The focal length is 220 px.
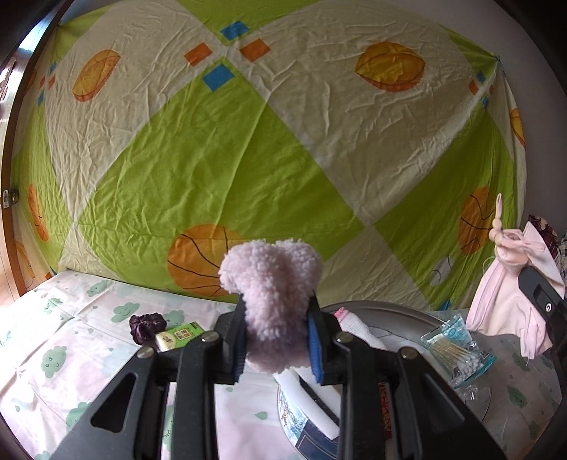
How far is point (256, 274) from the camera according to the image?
0.331 ft

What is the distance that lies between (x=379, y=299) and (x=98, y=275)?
24.41 inches

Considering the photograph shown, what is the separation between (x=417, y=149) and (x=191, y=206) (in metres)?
0.375

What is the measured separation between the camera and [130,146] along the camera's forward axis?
0.265 meters

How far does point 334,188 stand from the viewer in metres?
0.299

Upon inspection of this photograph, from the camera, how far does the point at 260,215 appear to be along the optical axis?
30.6 centimetres

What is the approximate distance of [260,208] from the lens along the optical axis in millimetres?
303

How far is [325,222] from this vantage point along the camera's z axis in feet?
1.041

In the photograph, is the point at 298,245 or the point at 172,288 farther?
the point at 172,288

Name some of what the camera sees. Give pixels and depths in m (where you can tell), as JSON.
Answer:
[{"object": "round tray", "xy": [390, 311], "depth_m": 0.306}, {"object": "green tissue pack", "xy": [180, 336], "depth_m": 0.248}, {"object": "cloud-print sheet", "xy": [70, 336]}, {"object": "dark purple scrunchie", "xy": [147, 326], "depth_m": 0.241}]

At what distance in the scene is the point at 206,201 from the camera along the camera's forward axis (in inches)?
11.69

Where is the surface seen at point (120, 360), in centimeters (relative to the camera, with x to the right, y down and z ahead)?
(-21.1, 16.0, 20.2)

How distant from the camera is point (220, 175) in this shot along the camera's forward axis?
28.6 centimetres

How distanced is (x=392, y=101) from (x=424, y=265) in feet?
1.037

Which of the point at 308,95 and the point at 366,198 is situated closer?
the point at 308,95

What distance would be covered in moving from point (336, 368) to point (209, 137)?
30.3 centimetres

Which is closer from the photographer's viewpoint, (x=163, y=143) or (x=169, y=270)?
(x=163, y=143)

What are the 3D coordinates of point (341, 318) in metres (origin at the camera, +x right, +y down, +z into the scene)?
(0.068, 0.082, 0.213)
